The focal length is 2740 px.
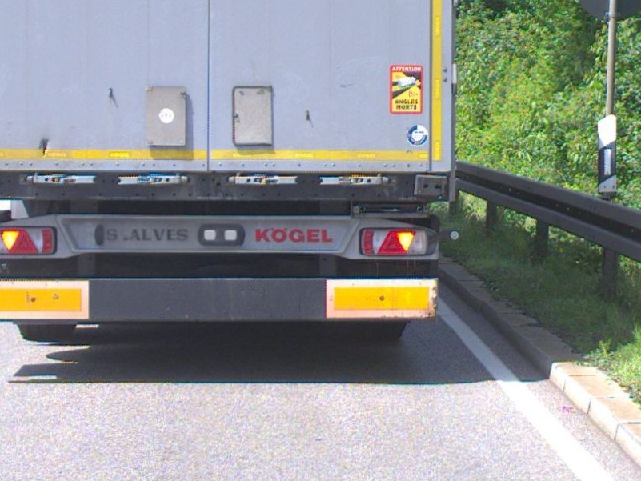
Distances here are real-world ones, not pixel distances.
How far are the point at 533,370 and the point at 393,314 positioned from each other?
1.42m

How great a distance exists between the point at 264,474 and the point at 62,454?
0.96 metres

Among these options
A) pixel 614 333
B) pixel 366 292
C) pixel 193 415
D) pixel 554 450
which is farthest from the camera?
pixel 614 333

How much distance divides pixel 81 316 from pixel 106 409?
645 mm

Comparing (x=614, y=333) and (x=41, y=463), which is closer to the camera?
(x=41, y=463)

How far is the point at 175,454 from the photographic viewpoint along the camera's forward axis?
1174 cm

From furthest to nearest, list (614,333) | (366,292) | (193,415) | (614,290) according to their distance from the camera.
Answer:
1. (614,290)
2. (614,333)
3. (366,292)
4. (193,415)

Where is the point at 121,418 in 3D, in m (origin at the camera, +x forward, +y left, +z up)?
(13.68, 0.99, -0.88)

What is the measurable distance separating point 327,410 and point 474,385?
0.97m

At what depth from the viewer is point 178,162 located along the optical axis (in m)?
14.0

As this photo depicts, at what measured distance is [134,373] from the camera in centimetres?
1483

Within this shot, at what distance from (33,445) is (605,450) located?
97.9 inches

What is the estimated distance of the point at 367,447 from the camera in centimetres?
1195

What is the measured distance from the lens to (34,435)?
40.2ft

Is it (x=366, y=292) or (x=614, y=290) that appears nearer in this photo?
(x=366, y=292)

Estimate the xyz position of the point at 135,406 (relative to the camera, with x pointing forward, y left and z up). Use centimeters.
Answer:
(1350, 91, -81)

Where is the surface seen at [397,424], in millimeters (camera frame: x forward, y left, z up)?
(12980, -362, -861)

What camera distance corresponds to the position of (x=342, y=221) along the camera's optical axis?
52.7ft

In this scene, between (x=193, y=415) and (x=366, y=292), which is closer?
(x=193, y=415)

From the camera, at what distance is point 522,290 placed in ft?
64.5

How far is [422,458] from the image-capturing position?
1158 centimetres

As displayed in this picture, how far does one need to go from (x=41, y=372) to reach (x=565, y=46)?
35.3 meters

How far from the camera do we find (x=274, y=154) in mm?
13950
